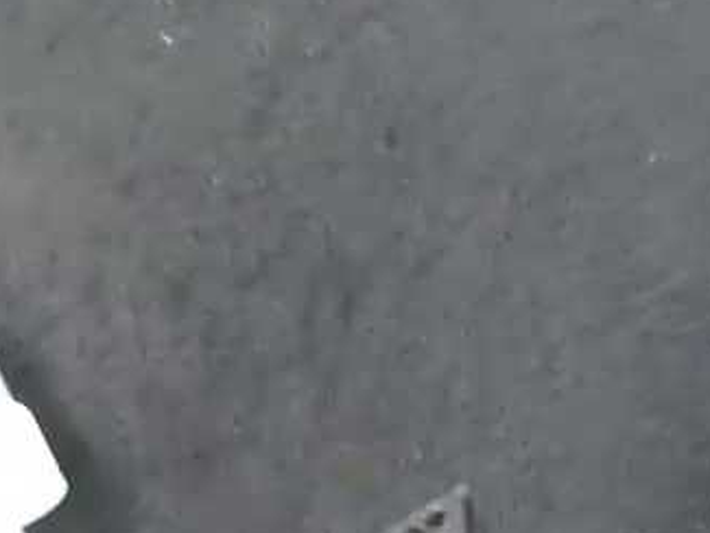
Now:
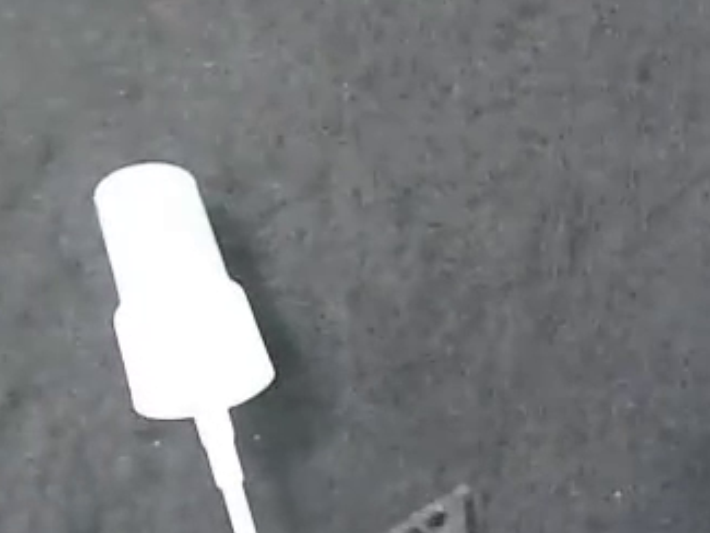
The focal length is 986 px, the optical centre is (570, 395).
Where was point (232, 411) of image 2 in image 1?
[27, 530]
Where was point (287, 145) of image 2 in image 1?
[59, 259]
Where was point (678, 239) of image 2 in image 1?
[445, 291]
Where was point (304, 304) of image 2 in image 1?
[93, 410]
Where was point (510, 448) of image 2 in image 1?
[309, 517]
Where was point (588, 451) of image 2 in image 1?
[385, 506]
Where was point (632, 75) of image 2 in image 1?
[383, 144]
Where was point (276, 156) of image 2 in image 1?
[49, 271]
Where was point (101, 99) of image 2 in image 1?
out of view
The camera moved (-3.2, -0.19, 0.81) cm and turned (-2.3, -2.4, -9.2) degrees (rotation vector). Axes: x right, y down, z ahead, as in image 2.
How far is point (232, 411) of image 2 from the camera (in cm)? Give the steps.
In image 1: (27, 530)
Lens distortion: small
Without the rotation = (27, 530) rotated by (2.3, 2.4, 9.2) degrees = (70, 405)
Disparity in x = 70 - 232 = -162 px
Pixels from centre = 70 - 570 = -500 px
Depth = (focal length · move right - pixels from centre · move ahead) / disparity = (986 · (-3.2) - (-500) · 0.81) / (-162) = (-3155.2 - (-405)) / (-162) = -2750.2 / (-162) = 17.0 cm
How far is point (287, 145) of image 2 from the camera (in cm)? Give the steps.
In image 1: (59, 259)
Lens distortion: small
Without the rotation = (59, 259) rotated by (2.3, 2.4, 9.2) degrees = (137, 146)
Disparity in x = 137 - 287 = -150 px
Pixels from centre = 137 - 570 = -433 px
Depth = (focal length · move right - pixels from centre · move ahead) / disparity = (986 · (-3.2) - (-433) · 0.81) / (-150) = (-3155.2 - (-350.73)) / (-150) = -2804.47 / (-150) = 18.7 cm
